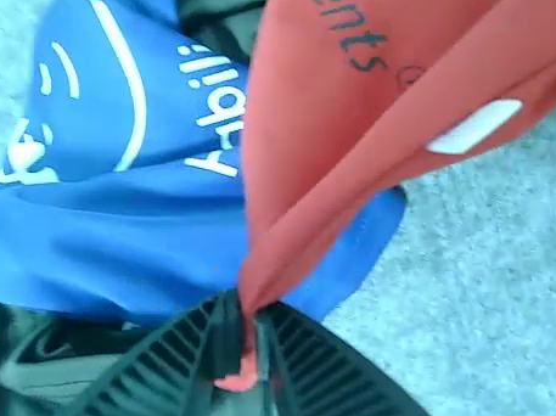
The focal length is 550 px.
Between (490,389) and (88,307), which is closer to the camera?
(88,307)

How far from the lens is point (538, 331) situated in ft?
0.730

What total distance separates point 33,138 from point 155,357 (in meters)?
0.160

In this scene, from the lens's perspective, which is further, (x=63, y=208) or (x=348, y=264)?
(x=348, y=264)

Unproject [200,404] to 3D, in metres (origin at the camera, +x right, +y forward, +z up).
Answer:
(-0.015, 0.104, -0.037)

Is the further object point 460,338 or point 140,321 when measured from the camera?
point 460,338

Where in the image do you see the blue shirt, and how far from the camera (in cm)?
(119,213), 19.4 cm

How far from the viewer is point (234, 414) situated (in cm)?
22.0

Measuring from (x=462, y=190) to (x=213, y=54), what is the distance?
111mm

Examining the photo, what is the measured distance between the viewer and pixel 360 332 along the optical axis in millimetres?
243

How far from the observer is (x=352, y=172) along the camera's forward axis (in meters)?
0.115

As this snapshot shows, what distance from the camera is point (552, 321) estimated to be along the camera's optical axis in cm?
22.0

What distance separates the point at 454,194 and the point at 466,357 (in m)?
0.070

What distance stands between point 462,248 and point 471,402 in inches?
2.67

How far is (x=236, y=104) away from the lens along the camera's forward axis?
207mm

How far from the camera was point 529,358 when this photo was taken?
225 millimetres

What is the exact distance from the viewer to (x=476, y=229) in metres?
0.222

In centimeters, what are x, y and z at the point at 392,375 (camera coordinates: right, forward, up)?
(5.1, 24.3, -7.4)
